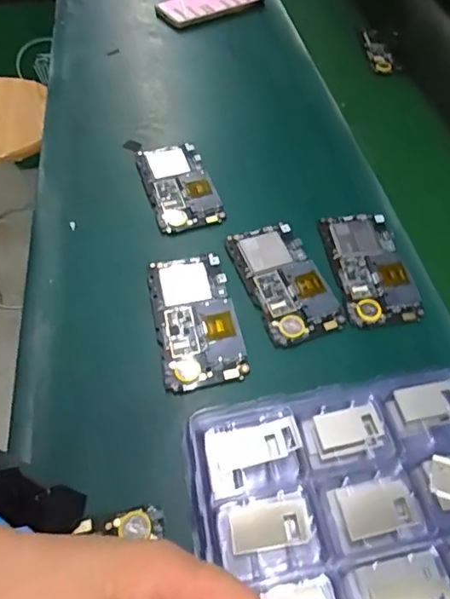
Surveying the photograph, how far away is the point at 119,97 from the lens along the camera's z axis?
23.52 inches

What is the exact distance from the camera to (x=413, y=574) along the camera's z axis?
301 millimetres

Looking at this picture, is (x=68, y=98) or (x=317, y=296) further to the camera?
(x=68, y=98)

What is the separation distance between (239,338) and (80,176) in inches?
10.20

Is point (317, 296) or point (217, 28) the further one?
point (217, 28)

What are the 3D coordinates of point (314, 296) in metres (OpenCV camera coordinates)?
(0.078, -0.004, 0.449)

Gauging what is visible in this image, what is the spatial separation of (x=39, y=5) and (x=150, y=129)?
81.4 centimetres

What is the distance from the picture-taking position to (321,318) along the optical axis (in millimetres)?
440

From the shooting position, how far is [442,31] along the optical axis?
0.673m

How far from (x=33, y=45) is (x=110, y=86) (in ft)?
2.738

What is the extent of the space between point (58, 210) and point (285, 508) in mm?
351

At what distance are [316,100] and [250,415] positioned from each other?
47.9 cm

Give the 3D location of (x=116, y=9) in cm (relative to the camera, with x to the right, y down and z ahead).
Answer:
(-17.3, -45.9, 78.5)

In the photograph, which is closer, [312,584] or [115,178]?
[312,584]

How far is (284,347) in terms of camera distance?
424 mm

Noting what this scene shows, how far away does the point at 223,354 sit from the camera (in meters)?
0.417

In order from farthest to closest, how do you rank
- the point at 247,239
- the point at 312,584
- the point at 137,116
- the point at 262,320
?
the point at 137,116
the point at 247,239
the point at 262,320
the point at 312,584

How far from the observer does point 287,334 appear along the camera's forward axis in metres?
0.429

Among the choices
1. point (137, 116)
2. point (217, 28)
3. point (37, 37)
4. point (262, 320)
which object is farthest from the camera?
point (37, 37)

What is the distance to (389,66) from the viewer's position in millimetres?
705

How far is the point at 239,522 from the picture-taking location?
32.0 centimetres

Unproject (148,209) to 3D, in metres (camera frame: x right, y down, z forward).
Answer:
(-0.077, -0.092, 0.517)
